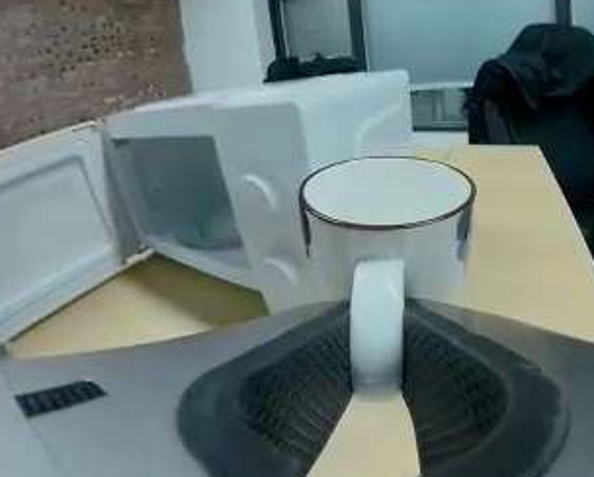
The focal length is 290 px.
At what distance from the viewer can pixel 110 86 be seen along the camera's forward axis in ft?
8.649

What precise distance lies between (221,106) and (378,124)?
169 mm

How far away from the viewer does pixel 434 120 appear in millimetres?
2403

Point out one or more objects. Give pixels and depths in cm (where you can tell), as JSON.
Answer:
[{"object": "cup", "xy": [385, 217]}, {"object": "microwave", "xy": [258, 159], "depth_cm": 23.4}]

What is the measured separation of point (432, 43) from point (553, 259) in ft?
8.304

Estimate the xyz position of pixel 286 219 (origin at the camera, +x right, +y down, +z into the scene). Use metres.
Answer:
(-0.009, -0.015, 0.248)

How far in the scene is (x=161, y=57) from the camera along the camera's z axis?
2.928 meters

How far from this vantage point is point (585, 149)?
0.706 meters

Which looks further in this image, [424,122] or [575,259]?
[424,122]

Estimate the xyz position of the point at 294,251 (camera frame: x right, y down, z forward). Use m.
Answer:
(-0.003, 0.011, 0.261)

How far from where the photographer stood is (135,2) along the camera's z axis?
2465 millimetres

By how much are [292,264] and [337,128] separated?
126mm

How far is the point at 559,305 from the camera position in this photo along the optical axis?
265 mm

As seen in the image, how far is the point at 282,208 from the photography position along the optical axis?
24.4cm

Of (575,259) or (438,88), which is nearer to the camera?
(575,259)

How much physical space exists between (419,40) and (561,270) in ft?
8.505

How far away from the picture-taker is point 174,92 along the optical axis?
3.217 m

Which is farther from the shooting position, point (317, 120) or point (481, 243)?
point (481, 243)
